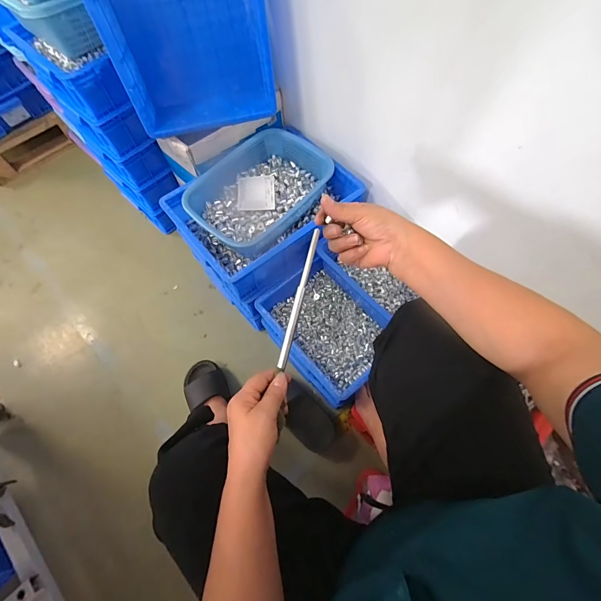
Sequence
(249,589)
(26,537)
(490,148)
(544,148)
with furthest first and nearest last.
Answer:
(26,537) > (490,148) > (544,148) > (249,589)

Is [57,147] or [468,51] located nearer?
[468,51]

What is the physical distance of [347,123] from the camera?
2.523ft

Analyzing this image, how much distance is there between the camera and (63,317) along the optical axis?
40.30 inches

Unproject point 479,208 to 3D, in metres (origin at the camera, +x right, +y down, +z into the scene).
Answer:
(0.350, -0.179, 0.650)

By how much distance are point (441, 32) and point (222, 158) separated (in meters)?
0.53

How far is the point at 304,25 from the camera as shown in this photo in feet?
2.23

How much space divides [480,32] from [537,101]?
0.14 meters

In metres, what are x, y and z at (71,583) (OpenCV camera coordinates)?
(-0.500, 0.618, 0.714)

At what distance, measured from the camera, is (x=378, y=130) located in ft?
2.38

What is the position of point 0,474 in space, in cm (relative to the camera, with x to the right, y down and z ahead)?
(-72.2, 42.0, 78.9)

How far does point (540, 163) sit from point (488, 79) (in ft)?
0.51

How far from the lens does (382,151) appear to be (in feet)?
2.46

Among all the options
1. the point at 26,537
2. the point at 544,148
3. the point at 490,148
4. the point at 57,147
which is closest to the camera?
the point at 544,148

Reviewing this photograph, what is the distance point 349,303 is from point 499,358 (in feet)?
1.60

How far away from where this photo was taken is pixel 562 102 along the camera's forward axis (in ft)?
1.54

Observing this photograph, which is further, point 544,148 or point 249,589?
point 544,148

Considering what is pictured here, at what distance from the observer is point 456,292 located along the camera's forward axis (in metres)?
0.37

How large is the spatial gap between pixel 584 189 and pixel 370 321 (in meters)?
0.46

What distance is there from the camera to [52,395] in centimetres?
90.9

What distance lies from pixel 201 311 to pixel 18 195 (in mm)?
892

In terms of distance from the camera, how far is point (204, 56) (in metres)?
0.75

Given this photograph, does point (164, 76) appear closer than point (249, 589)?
No
